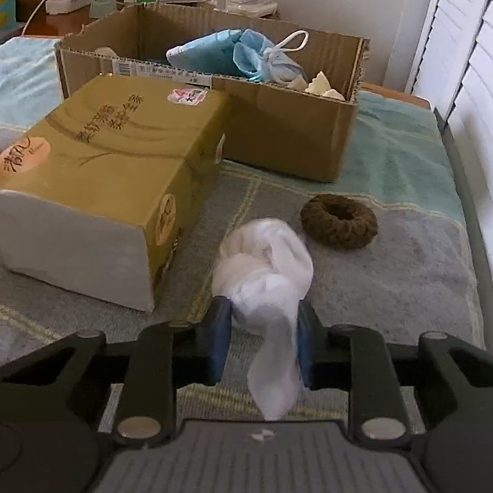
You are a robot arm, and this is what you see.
Toward which side of the frame must the cardboard box seen at (86, 205) be moved to get to the brown scrunchie? Say left or right.
Answer:
right
To place the white cloth seen at (263, 268) at the cardboard box seen at (86, 205), which direction across the image would it travel, left or right?
Answer:
left
hey, quick one: if someone slid the white cloth seen at (263, 268) over to the brown scrunchie, would it be getting closer to the camera or farther from it?
Answer:
farther
Quick one: the brown scrunchie narrower than 3 centimeters? Reply YES or NO.
Answer:
NO
